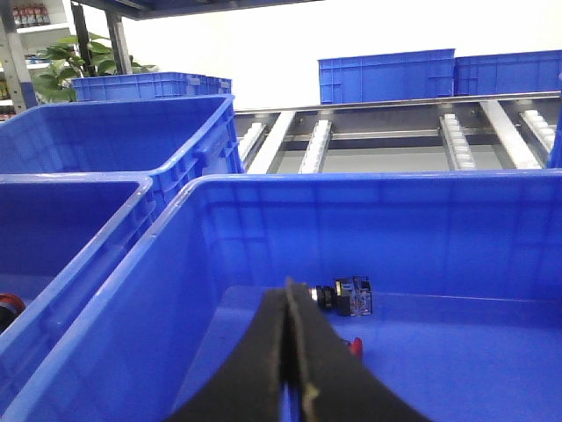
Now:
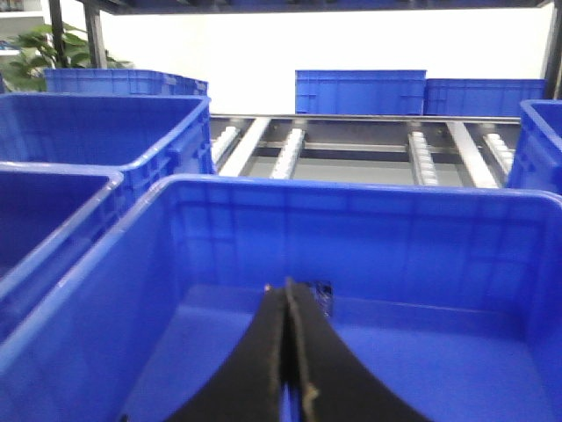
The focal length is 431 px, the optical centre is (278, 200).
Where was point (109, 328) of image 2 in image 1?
[148, 334]
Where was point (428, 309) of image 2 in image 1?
[474, 301]
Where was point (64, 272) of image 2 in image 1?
[101, 281]
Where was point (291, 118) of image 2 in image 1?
[316, 109]
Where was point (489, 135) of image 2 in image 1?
[527, 112]
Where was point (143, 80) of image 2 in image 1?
[168, 82]
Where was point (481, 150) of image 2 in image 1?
[519, 128]
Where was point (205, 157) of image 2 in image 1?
[233, 156]
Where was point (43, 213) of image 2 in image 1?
[78, 222]
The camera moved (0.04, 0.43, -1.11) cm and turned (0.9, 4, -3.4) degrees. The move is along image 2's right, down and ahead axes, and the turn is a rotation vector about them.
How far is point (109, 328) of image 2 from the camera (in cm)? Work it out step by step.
Same point in image 1: (148, 334)
Lens distortion: small
Without the rotation = (148, 334) rotated by (-0.9, -4, 3.4) degrees = (105, 336)
Shift in y = 336 − 328 = 8 px, too small to triangulate
Depth ≈ 38.4 cm
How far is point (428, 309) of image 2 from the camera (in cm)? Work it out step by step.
Same point in image 1: (474, 301)
Lens distortion: small
Without the rotation = (474, 301) rotated by (-0.9, -4, 3.4) degrees = (433, 316)
Shift in y = 316 − 309 = 7 px, too small to triangulate
Depth ≈ 52.3 cm
